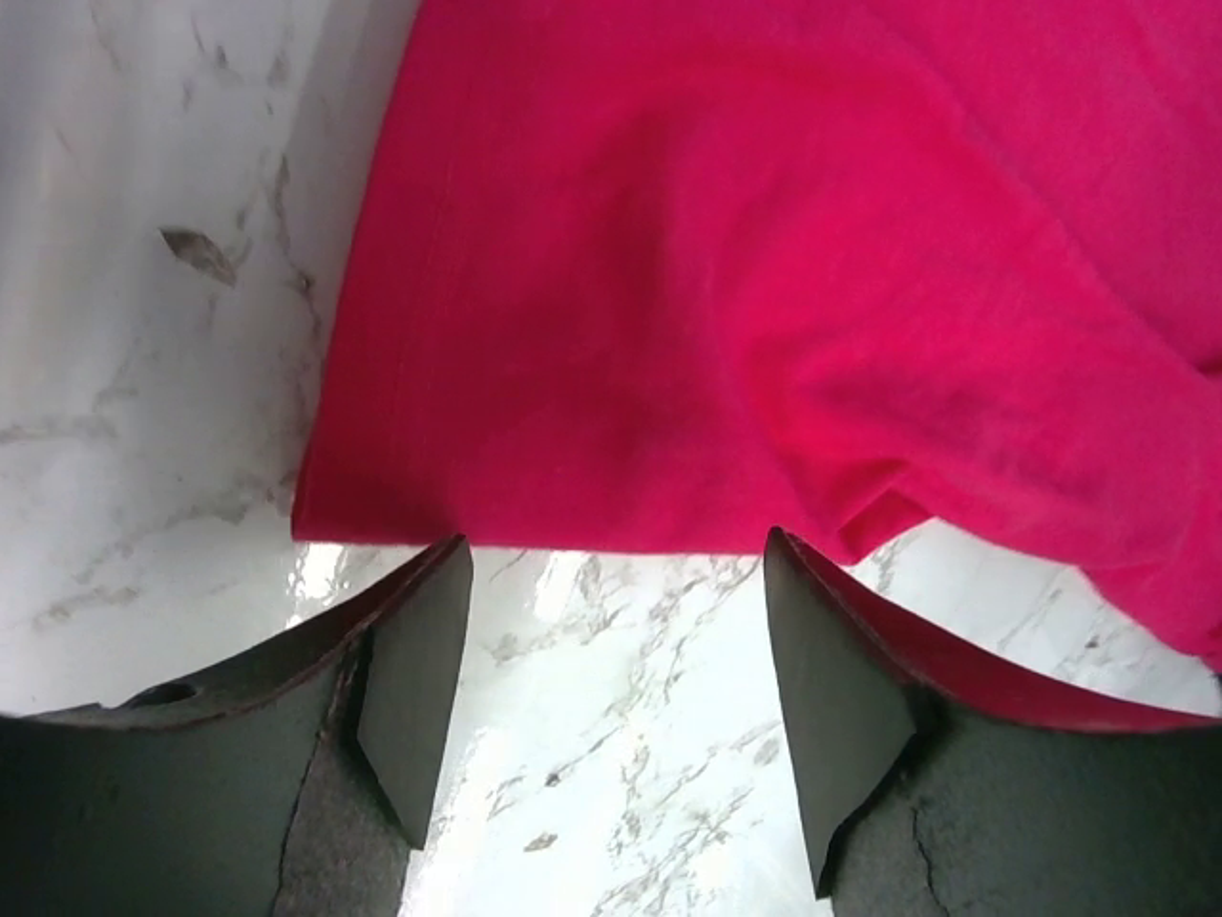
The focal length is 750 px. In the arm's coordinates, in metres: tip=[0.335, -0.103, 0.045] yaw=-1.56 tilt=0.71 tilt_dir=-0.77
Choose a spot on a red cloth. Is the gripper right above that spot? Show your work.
Red cloth: pixel (711, 272)
Where the gripper would land: (547, 500)
Offset right in the picture ≈ 0.045 m
Offset up in the picture ≈ 0.049 m
Picture right, in the arm's axes = (cos(yaw), sin(yaw)) = (cos(-1.56), sin(-1.56)) = (0.011, -1.000)
Picture up, in the arm's axes = (-sin(yaw), cos(yaw)) = (1.000, 0.011)
Move = offset right × picture right + offset up × picture up = 0.045 × (0.011, -1.000) + 0.049 × (1.000, 0.011) = (0.049, -0.044) m
New position = tip + move = (0.335, -0.103) + (0.049, -0.044) = (0.384, -0.147) m
Length of the move = √(0.049² + (-0.044)²) = 0.066 m
Lined up (within 0.02 m)? 0.066 ≥ 0.02, so no
